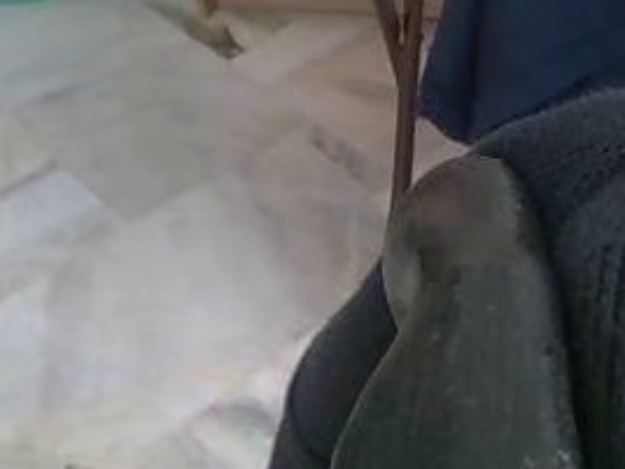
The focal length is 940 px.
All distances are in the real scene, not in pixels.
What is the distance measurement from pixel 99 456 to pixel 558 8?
814 millimetres

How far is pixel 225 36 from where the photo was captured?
164.0 centimetres

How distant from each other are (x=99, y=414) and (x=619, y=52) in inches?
33.14

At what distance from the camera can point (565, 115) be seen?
97mm

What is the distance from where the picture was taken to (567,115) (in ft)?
0.32

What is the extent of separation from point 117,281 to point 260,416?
29.6 centimetres

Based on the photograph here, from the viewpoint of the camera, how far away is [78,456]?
3.495 ft

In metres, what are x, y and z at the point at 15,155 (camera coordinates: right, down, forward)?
(-0.428, -0.119, 1.469)

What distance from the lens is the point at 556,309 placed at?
0.235ft

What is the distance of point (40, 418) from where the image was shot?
1.11 metres

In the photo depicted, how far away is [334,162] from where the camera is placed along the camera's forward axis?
1.35 metres

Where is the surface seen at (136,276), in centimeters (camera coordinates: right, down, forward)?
(-21.6, 5.1, 124.9)

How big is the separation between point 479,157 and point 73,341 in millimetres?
1130

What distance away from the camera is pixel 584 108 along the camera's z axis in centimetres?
9.6

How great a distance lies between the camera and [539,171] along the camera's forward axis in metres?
0.09

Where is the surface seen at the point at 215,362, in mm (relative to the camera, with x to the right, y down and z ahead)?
(-106, 146, 1127)
